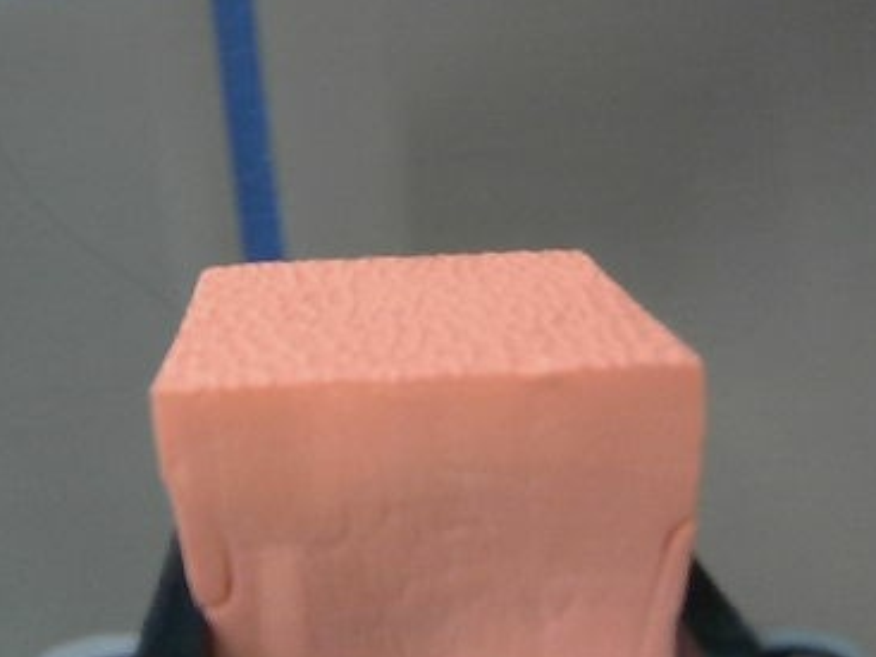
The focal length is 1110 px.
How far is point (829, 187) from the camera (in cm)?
24.3
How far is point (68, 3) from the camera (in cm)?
25.0
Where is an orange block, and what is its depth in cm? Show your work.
Pixel: (433, 459)
Edges: (170, 495), (695, 495)
Span in pixels = 695 - 170 = 525 px
Real span ≈ 5.8 cm
Distance = focal length × real span / span in pixels = 1110 × 5.8 / 525 = 12.3 cm
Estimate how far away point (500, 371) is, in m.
0.122
